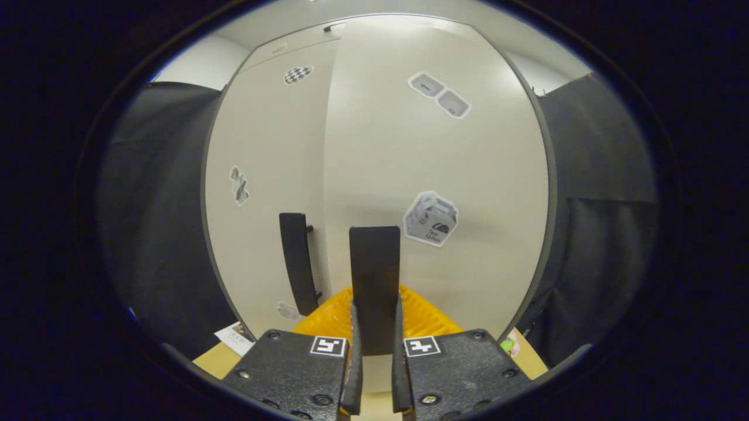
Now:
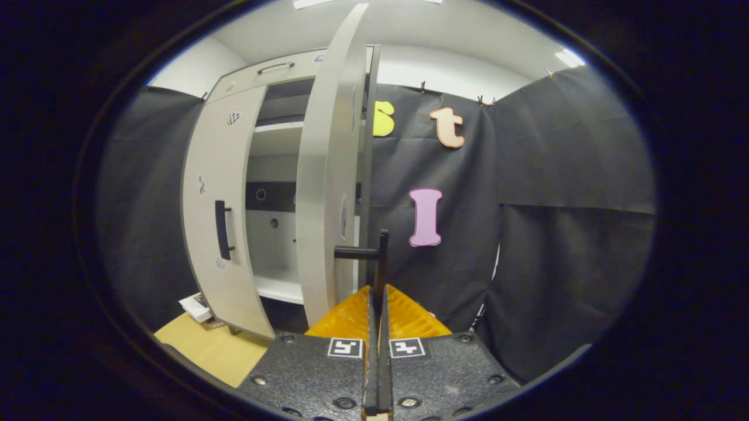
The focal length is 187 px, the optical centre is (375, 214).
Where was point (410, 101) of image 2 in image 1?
hidden
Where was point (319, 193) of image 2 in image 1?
moved
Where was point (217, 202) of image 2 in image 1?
[287, 216]
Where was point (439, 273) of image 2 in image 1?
hidden
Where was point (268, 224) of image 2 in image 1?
hidden
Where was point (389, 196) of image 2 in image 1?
hidden
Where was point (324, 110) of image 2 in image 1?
moved
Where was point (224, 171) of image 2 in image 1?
[293, 154]
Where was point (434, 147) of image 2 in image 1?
hidden
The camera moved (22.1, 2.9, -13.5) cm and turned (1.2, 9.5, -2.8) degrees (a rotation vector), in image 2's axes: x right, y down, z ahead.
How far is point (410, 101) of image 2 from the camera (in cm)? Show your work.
Match in image 1: hidden, so can't triangulate
Depth by eye: about 88.8 cm
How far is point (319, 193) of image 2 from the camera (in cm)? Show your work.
Match in image 1: it moved, so can't triangulate
Depth by eye: about 10.3 cm
